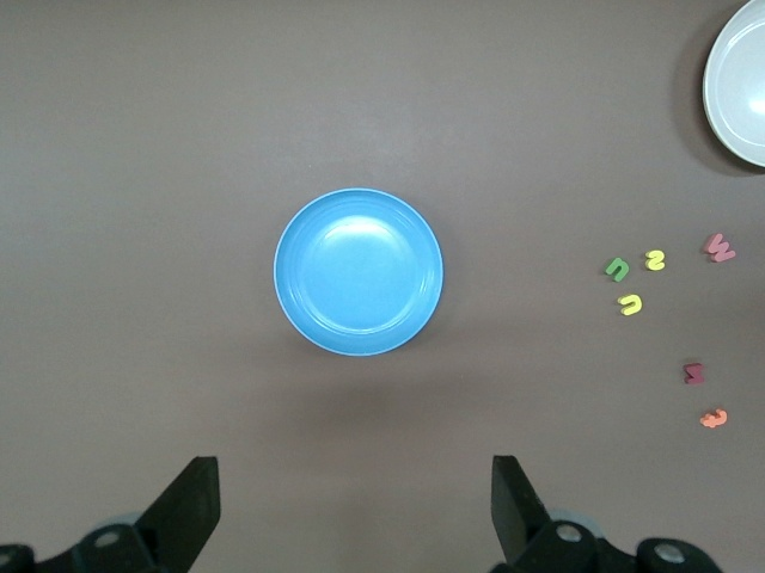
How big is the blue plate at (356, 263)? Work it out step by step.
Real size ≈ 19.6 cm
Opposite edges: (274, 272), (442, 272)
Apparent size = 442 − 274 = 168 px
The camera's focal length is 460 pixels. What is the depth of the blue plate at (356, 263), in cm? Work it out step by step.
Depth = focal length × real size ÷ apparent size = 460 × 19.6 ÷ 168 = 53.7 cm
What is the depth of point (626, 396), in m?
0.59
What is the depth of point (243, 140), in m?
0.54
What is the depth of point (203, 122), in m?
0.54
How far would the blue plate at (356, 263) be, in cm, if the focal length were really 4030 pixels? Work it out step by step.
Depth = focal length × real size ÷ apparent size = 4030 × 19.6 ÷ 168 = 470.2 cm
